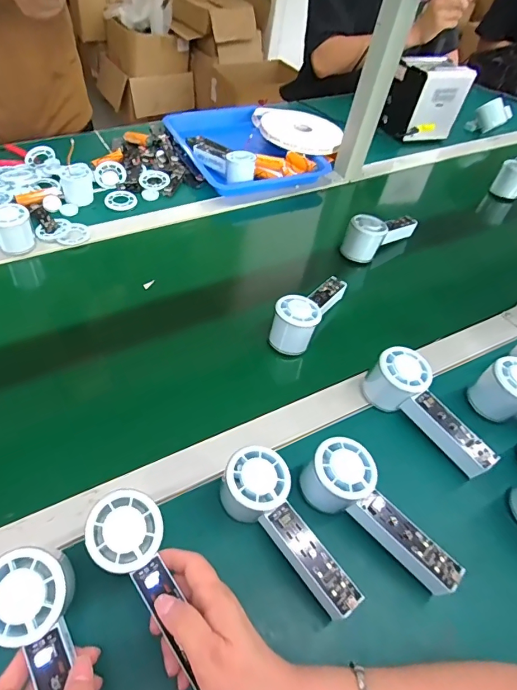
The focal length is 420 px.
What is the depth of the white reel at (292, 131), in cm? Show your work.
Edge pixels: (251, 119), (342, 140)
Actual size: about 20.2 cm
Size in the image = sqrt((342 - 251)^2 + (140 - 119)^2) = 93 px
Distance = focal length * actual size / size in the image = 420 * 20.2 / 93 = 91.2 cm
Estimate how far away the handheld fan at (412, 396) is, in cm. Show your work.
Edge pixels: (374, 365), (499, 460)
Actual size: about 17.8 cm
Size in the image = sqrt((499 - 374)^2 + (460 - 365)^2) = 157 px
Distance = focal length * actual size / size in the image = 420 * 17.8 / 157 = 47.6 cm
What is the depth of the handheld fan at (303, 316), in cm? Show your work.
Edge pixels: (334, 276), (280, 354)
Actual size: about 12.9 cm
Size in the image = sqrt((334 - 280)^2 + (354 - 276)^2) = 95 px
Distance = focal length * actual size / size in the image = 420 * 12.9 / 95 = 57.0 cm
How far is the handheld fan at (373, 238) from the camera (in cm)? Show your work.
Edge pixels: (345, 231), (412, 234)
Actual size: about 11.3 cm
Size in the image = sqrt((412 - 345)^2 + (234 - 231)^2) = 67 px
Distance = focal length * actual size / size in the image = 420 * 11.3 / 67 = 70.8 cm
